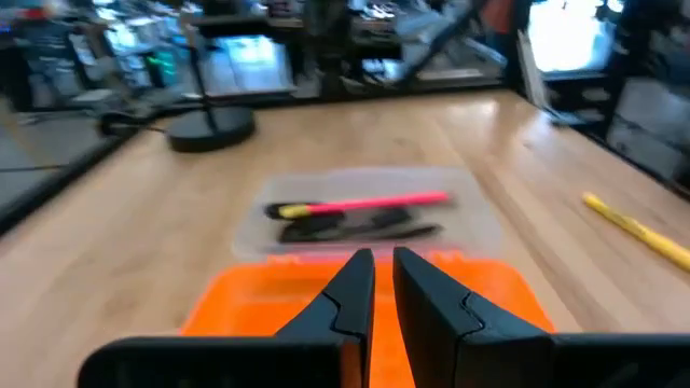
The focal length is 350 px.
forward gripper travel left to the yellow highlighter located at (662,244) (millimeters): 168
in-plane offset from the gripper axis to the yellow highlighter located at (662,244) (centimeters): right 25.7, then down 8.2
